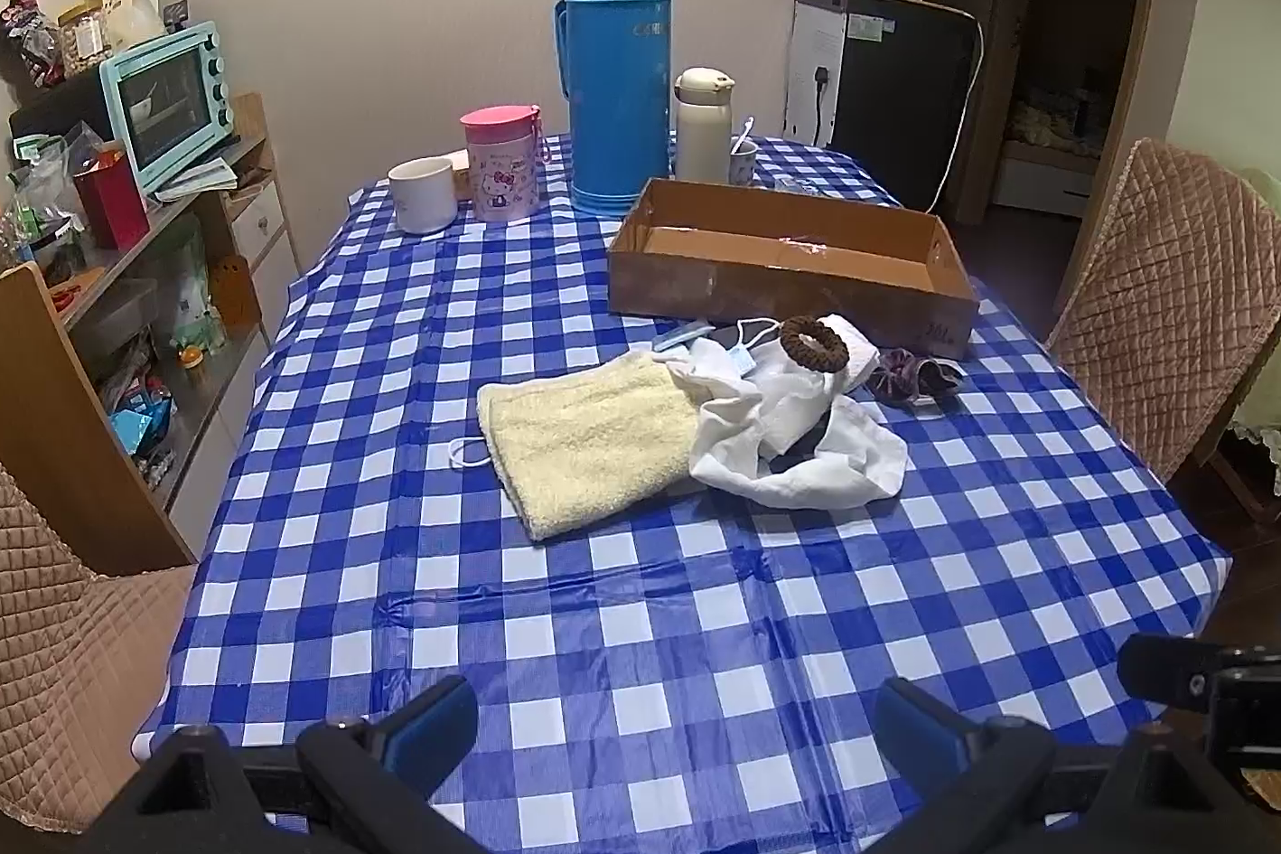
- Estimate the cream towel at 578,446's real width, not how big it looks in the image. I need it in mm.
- 140 mm
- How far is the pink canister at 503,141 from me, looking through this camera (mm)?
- 692 mm
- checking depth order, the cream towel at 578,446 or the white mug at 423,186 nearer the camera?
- the cream towel
